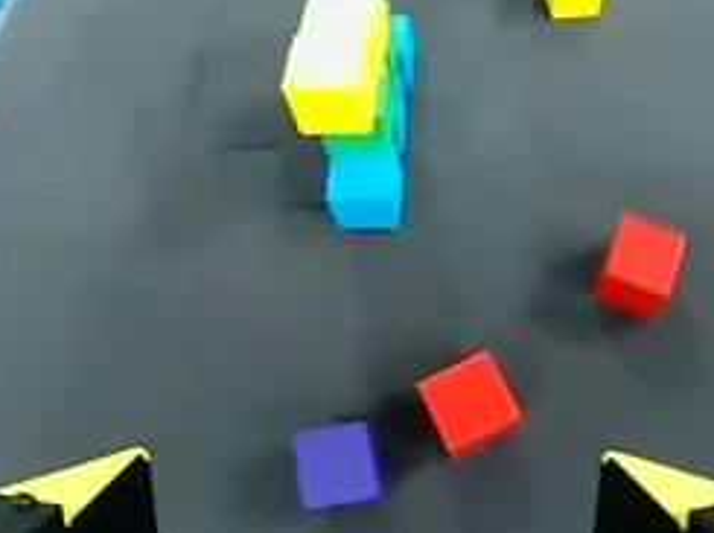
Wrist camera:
Operator: Suppose the red cube at pixel (645,254) got nudged directly toward the purple cube at pixel (333,458). Would it move to the left or right in the image?
Robot: Left.
Operator: Which way would a fan aimed from the red cube at pixel (645,254) at the blue cube at pixel (365,179) push the air, left or right as seen by the camera?
Robot: Left.
Operator: If y grows downward from the top of the photo, does the red cube at pixel (645,254) have a smaller y than the purple cube at pixel (333,458)?
Robot: Yes.
